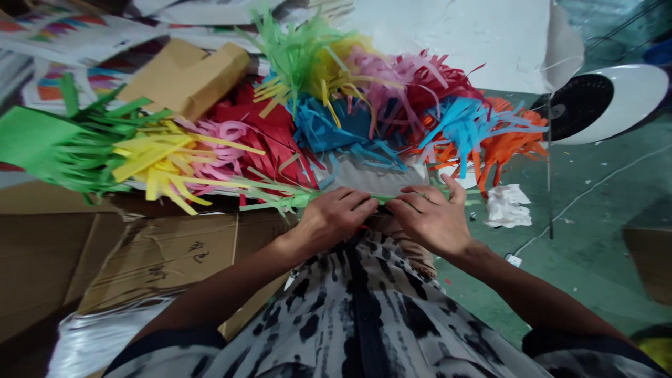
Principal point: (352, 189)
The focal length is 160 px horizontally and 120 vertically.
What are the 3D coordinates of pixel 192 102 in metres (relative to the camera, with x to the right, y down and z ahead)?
(-0.237, -0.171, 0.244)

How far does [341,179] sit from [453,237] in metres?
0.208

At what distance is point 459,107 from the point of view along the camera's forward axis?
0.267 meters

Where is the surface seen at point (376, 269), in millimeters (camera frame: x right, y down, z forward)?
(53, 235, 367)

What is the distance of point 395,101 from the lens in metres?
0.274

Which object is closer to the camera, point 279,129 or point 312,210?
point 312,210

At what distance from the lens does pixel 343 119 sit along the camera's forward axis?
0.926ft

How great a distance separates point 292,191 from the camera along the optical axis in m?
0.279

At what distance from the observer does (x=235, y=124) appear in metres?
0.257

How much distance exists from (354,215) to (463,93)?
29.5 cm

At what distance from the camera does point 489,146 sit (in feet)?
0.927

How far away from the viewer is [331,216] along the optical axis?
0.208m

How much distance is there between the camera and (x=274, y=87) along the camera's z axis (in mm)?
282

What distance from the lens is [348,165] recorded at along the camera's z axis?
0.312m

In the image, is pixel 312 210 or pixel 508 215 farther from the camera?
pixel 508 215

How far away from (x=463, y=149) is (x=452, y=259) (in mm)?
229

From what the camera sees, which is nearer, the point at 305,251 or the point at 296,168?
the point at 305,251

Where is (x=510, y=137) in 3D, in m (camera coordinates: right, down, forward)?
(0.248, -0.110, 0.260)

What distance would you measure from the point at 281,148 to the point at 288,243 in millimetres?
209

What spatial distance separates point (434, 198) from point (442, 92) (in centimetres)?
21.5

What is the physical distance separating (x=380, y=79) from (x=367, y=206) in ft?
0.819
